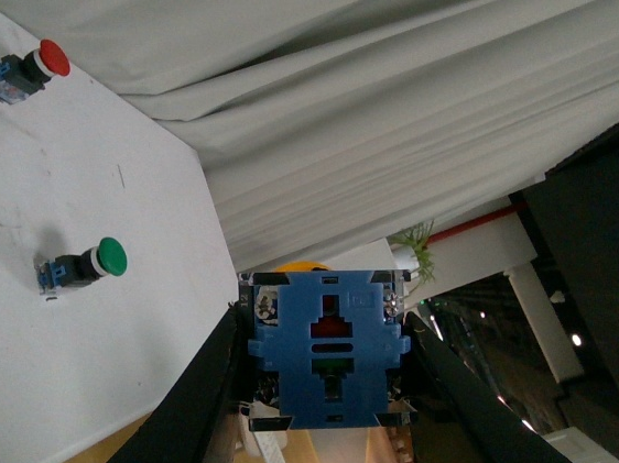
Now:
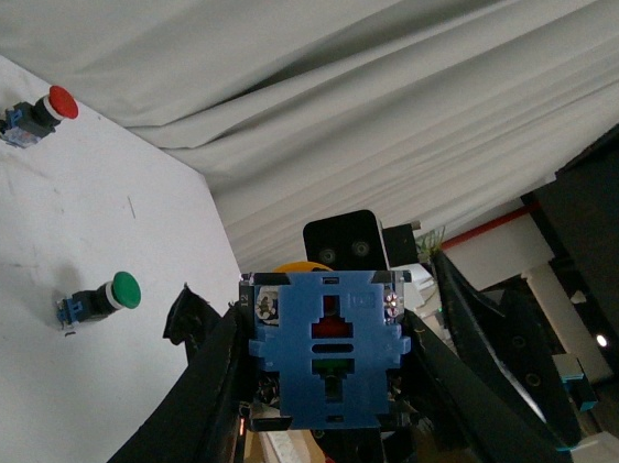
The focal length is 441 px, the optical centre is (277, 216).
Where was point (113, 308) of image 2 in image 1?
[98, 274]
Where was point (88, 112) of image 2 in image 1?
[80, 74]
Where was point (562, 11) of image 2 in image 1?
[569, 4]
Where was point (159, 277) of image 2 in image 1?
[146, 247]
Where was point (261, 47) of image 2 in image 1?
[263, 19]
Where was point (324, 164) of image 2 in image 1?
[319, 147]
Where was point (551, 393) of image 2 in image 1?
moved
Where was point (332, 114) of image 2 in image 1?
[330, 96]
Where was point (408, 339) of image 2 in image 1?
on the gripper
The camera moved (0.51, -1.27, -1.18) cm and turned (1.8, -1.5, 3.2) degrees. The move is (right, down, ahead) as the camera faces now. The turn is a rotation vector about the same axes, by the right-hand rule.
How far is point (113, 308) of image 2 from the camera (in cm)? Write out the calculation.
Same point in image 1: (98, 274)
Lens distortion: small
Without the rotation = (98, 274) rotated by (-1.8, 1.5, -3.2) degrees = (114, 297)
Shift in y = 297 - 308 = -11 px
Pixels from centre = 297 - 216 = 81 px
Depth = (focal length * move down - pixels from centre * move ahead) / shift = (441 * (-1.27) - 81 * (-1.18)) / (-11) = (-560.07 - (-95.58)) / (-11) = -464.49 / (-11) = 42.2 cm
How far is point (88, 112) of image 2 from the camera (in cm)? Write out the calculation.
Same point in image 1: (80, 74)
Lens distortion: small
Without the rotation = (80, 74) rotated by (-1.8, 1.5, -3.2) degrees = (88, 101)
Shift in y = 101 - 112 = -11 px
Pixels from centre = 101 - 216 = -115 px
Depth = (focal length * move down - pixels from centre * move ahead) / shift = (441 * (-1.27) - (-115) * (-1.18)) / (-11) = (-560.07 - 135.7) / (-11) = -695.77 / (-11) = 63.3 cm
